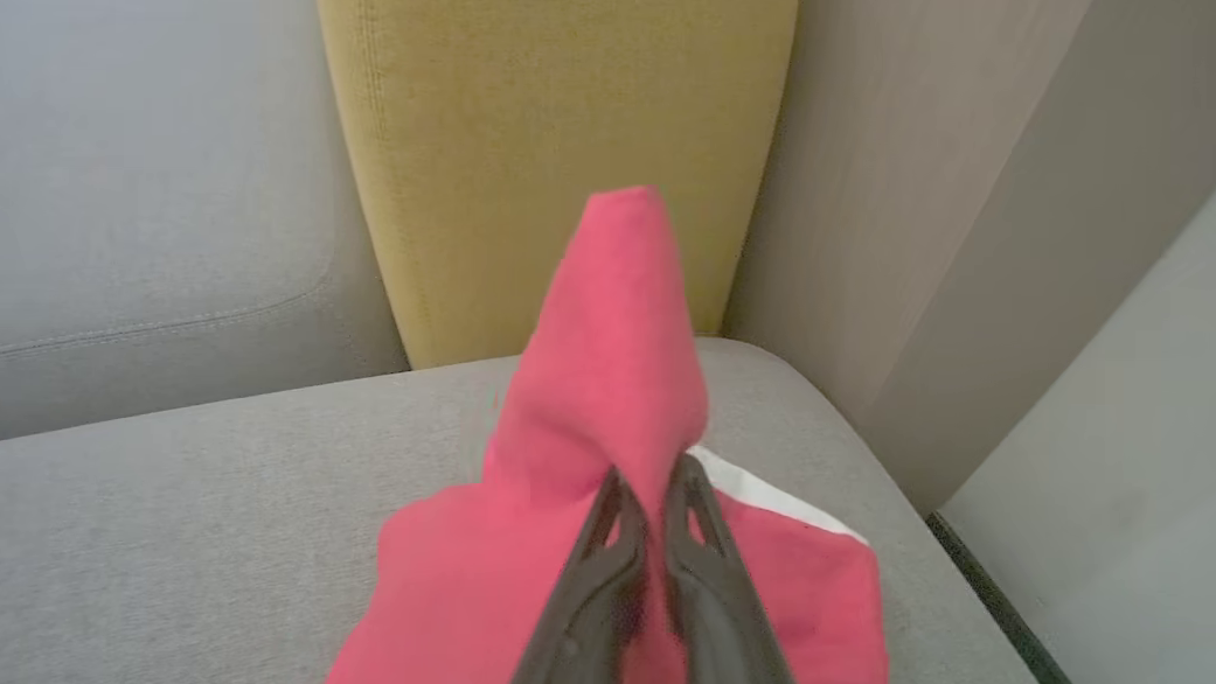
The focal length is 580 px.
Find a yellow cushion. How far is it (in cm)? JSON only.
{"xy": [550, 81], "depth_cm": 34.3}
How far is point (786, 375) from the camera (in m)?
0.441
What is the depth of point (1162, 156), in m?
0.337
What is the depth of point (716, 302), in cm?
52.8
